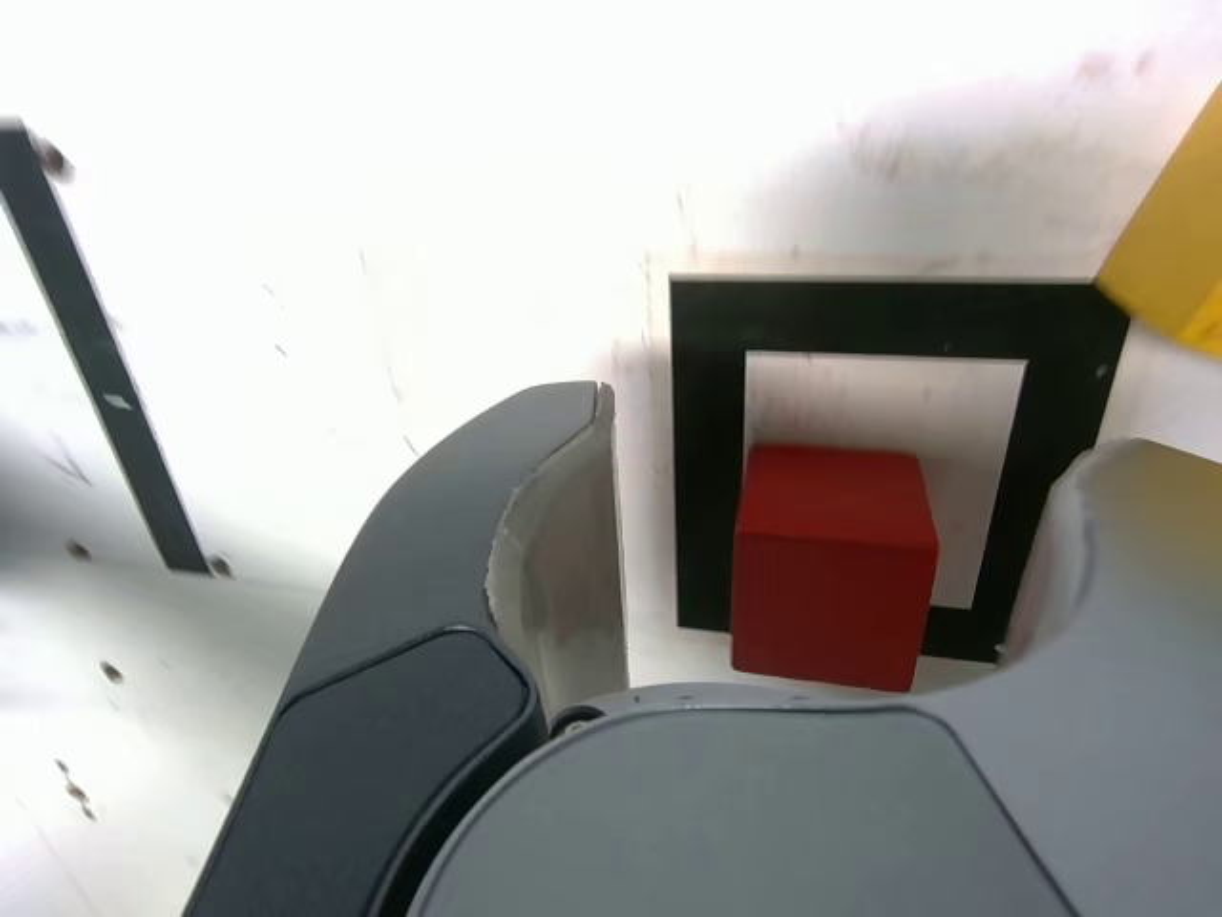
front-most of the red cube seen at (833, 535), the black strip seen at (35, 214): The red cube.
